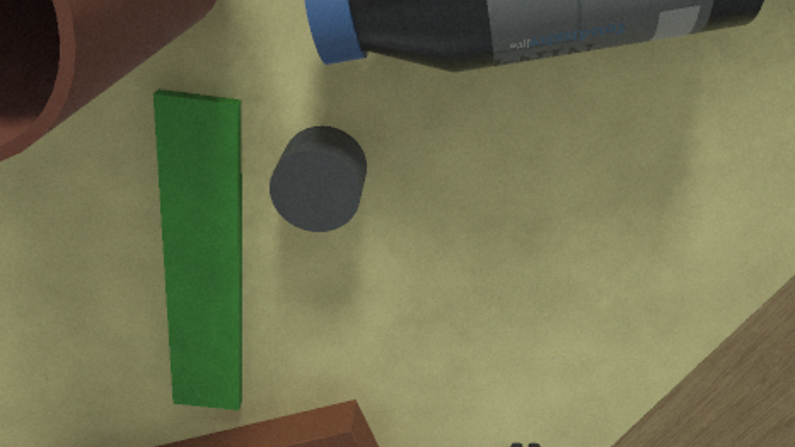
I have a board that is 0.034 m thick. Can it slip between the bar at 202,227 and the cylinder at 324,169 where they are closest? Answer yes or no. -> No.
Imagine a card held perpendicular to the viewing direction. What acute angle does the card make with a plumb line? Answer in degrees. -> 61
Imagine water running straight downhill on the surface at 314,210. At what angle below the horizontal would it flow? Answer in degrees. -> 0
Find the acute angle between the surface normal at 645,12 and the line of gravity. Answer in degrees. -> 26
